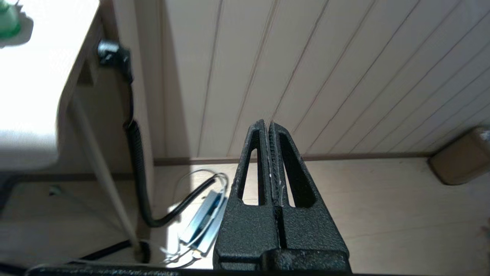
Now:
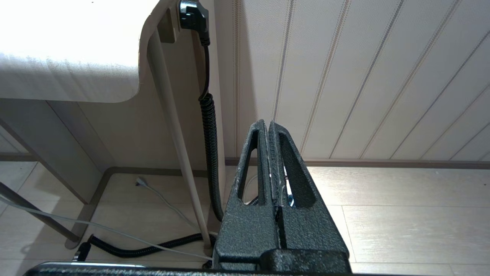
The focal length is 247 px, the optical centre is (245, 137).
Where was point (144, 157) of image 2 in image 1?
[58, 164]
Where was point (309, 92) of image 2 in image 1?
[235, 102]
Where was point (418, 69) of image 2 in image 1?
[325, 87]
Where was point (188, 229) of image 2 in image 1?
[115, 236]
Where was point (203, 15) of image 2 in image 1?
[124, 58]
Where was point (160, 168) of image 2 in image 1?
[79, 173]
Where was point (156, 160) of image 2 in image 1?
[74, 166]
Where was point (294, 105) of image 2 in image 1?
[221, 113]
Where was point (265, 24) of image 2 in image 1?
[190, 41]
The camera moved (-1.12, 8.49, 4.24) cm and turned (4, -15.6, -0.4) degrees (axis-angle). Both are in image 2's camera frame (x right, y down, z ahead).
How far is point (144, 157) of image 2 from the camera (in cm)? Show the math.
Match in image 1: (58, 164)
Lens distortion: small
With the camera's turn undone = (58, 164) rotated by (-4, 15.6, 0.4) degrees = (146, 176)
Parallax in y = 176 - 157 = 19 px
Pixels from centre = 176 - 137 = 39 px
Depth = (focal length * move down - pixels from centre * move ahead) / parallax = (247 * 8.49 - 39 * 4.24) / 19 = (2097.03 - 165.36) / 19 = 1931.67 / 19 = 101.7 cm
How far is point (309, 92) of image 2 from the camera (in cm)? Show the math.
Match in image 1: (235, 102)
Lens distortion: small
With the camera's turn undone = (235, 102) rotated by (-4, 15.6, 0.4) degrees = (303, 119)
Parallax in y = 119 - 92 = 27 px
Pixels from centre = 119 - 137 = -18 px
Depth = (focal length * move down - pixels from centre * move ahead) / parallax = (247 * 8.49 - (-18) * 4.24) / 27 = (2097.03 - (-76.32)) / 27 = 2173.35 / 27 = 80.5 cm
